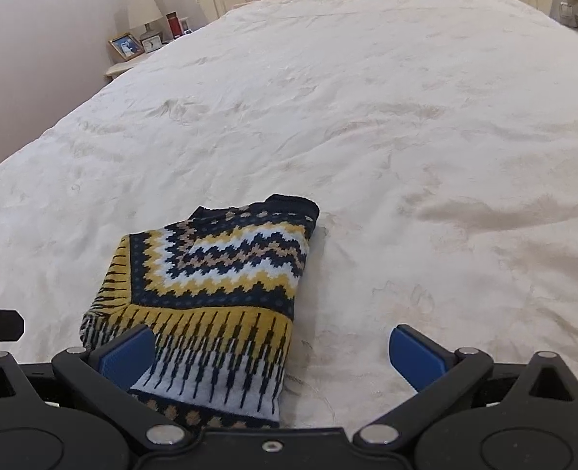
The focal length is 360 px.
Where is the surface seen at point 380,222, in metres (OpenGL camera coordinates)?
(0.093, 0.014, -0.357)

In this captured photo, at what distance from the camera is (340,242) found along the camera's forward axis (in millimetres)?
347

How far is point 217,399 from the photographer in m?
0.218

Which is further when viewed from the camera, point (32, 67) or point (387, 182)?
point (32, 67)

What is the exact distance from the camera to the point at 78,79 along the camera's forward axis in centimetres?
150.4

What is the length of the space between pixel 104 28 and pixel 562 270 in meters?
2.055

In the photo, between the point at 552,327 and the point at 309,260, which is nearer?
the point at 552,327

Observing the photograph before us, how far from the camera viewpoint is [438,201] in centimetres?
36.1

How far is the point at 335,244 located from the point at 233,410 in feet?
0.616

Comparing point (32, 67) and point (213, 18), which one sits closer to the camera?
point (32, 67)

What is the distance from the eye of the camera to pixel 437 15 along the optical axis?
31.15 inches

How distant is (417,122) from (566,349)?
36.3cm

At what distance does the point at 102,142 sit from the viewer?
0.634 meters

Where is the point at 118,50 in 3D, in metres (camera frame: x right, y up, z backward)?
(-0.921, 1.025, -1.630)

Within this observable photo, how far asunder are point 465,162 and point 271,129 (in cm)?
28.3

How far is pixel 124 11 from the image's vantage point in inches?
60.04

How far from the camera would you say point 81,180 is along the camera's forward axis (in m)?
0.554
